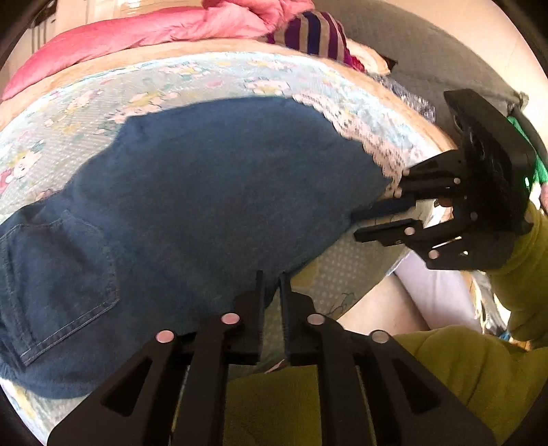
<question>What's farther from the viewpoint: point 264,372 or point 234,196?</question>
<answer>point 234,196</answer>
<question>dist the denim pants at 206,206 to point 234,196, in cm? Number only.</question>
<answer>2.4</answer>
<question>Checking: how far is point 304,113 from my camera right now, in cm? Number only.</question>
<answer>26.0</answer>
<question>Guess how far the denim pants at 206,206 is from the lens. Answer in cm. Number only.</question>
<answer>15.4</answer>
<question>How far does the camera sit from point 270,94, in cm? Number only.</question>
<answer>31.2</answer>
<question>Tell me if point 300,228 is farther away than point 220,132. Reply YES or NO.</question>
<answer>NO.</answer>
<question>Estimate the camera's range to point 121,100. Answer in cm. Number only.</question>
<answer>22.7</answer>
